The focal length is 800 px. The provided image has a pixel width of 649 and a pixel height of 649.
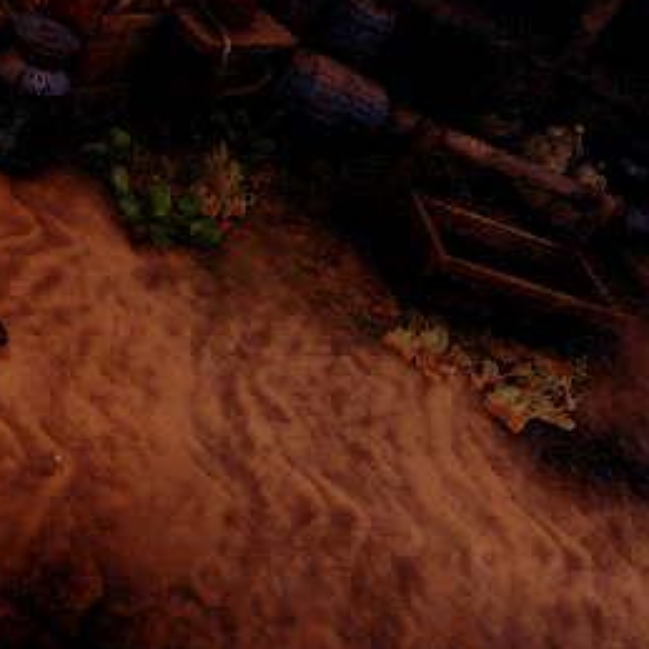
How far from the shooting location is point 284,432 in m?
3.91

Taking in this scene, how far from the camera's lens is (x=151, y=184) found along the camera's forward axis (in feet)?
15.4

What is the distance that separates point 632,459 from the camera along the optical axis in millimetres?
5475

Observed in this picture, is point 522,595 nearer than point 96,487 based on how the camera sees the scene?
No

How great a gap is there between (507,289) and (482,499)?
1473mm

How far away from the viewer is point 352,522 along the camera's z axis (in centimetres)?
374

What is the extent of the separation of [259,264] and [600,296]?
8.02 ft

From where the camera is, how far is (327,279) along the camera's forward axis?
5.04 m

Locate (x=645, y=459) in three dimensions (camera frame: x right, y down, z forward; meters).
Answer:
(2.00, 0.86, 5.54)

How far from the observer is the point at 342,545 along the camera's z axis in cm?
359

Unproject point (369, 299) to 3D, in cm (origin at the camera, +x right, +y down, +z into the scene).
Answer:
(25, -17, 516)

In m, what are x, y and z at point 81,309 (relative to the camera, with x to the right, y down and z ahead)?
(-1.18, -0.07, 3.74)

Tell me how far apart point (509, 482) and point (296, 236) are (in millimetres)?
1959

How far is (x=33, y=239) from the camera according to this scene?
12.7 ft

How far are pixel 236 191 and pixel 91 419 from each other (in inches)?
87.0

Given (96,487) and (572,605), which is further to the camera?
(572,605)

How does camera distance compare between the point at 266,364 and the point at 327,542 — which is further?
the point at 266,364

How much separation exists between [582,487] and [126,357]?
281cm

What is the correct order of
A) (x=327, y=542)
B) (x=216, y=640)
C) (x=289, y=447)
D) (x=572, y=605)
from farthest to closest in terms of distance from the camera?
(x=572, y=605) → (x=289, y=447) → (x=327, y=542) → (x=216, y=640)

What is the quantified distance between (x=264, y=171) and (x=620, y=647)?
3422 millimetres

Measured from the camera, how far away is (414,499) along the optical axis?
4.09 metres

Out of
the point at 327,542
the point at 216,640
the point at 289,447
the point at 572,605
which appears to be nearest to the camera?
the point at 216,640

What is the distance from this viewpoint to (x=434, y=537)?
13.1 feet
